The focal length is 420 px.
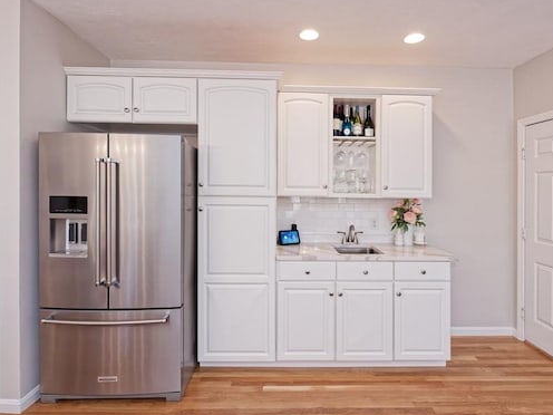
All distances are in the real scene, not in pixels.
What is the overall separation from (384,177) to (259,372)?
188cm

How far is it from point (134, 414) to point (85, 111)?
7.04 ft

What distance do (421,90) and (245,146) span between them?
1577 millimetres

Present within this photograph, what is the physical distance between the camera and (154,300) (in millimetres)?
2752

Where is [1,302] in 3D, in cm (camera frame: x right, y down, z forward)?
(-169, 59, 259)

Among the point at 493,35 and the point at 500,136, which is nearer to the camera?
the point at 493,35

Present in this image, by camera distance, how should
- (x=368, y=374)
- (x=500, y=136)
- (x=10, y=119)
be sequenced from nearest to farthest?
(x=10, y=119)
(x=368, y=374)
(x=500, y=136)

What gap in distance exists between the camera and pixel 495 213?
156 inches

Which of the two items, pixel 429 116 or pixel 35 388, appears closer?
pixel 35 388

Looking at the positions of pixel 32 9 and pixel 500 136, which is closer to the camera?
pixel 32 9

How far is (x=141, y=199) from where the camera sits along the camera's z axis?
2727 mm

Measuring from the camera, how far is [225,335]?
3.19m

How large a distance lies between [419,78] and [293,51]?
1.27m

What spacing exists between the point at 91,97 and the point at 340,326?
255cm

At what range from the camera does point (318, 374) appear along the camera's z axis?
10.4 ft

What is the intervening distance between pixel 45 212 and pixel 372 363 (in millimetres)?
2589

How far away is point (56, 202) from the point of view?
270 cm

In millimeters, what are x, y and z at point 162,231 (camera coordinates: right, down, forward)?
(-749, 158, 2745)

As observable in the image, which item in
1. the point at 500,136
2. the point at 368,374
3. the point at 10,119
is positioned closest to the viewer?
the point at 10,119

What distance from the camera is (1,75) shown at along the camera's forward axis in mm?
2579

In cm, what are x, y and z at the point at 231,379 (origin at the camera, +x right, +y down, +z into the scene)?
(-33, 127, 307)

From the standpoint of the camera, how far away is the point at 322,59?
12.4ft

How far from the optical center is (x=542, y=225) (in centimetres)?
351
